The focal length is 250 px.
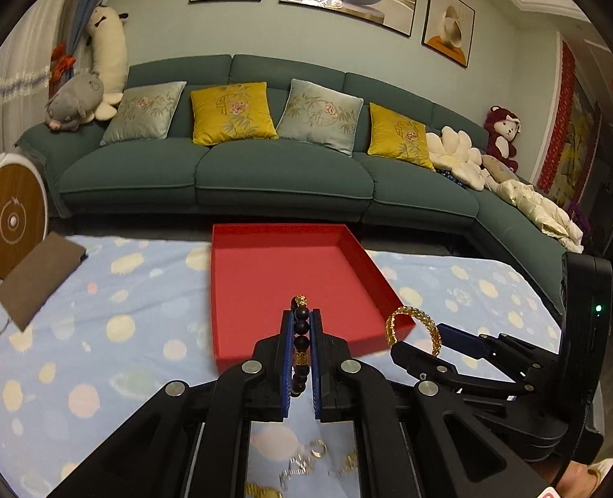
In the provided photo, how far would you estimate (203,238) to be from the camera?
1.053 m

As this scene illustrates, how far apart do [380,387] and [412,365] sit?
0.325ft

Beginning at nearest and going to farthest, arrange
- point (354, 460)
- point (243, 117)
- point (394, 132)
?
1. point (354, 460)
2. point (243, 117)
3. point (394, 132)

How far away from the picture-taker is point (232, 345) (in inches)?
10.59

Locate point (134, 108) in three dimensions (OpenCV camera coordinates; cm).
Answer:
(-87.9, -73.0, 89.8)

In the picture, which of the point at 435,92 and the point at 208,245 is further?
the point at 435,92

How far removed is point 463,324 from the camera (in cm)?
35.7

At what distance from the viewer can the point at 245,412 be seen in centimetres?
5.5

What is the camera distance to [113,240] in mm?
370

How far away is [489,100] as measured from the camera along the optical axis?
150.4 cm

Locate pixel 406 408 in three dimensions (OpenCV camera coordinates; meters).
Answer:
(0.030, 0.047, 0.059)

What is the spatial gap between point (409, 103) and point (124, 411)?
1.915 m

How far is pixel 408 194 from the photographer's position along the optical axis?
1003 mm

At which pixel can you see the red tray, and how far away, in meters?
(262, 277), 0.377 meters

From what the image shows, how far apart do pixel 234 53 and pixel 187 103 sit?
477 mm

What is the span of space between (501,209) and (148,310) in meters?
1.538

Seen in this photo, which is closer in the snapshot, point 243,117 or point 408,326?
point 408,326

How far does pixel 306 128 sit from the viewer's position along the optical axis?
1162 mm
